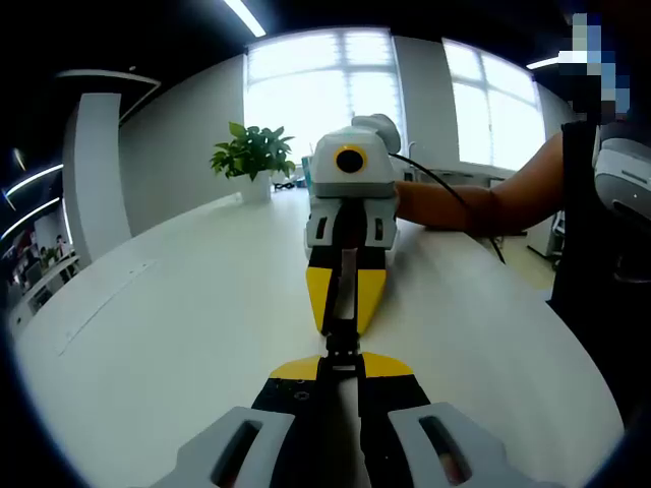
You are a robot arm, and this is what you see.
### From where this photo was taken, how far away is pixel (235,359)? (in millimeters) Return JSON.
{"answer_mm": 131}

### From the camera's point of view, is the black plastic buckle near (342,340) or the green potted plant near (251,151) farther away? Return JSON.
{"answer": "green potted plant"}

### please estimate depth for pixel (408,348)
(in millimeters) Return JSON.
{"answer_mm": 132}

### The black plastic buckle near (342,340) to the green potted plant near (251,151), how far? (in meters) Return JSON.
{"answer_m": 0.806}

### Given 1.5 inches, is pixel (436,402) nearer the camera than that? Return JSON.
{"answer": false}

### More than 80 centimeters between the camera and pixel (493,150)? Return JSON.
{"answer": true}

